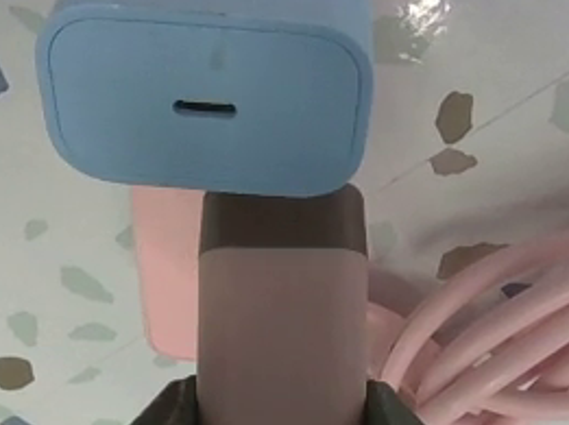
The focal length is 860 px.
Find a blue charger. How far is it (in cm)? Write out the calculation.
Location: (201, 49)
Opposite edges: (48, 19), (370, 45)
Size in pixels = sqrt((370 - 48)**2 + (45 - 19)**2) = 323 px
Physical size ~ 3.9 cm
Depth = focal length * physical size / size in pixels = 860 * 3.9 / 323 = 10.4 cm
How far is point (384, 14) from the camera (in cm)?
17.5
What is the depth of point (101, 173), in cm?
11.9
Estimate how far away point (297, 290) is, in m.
0.13
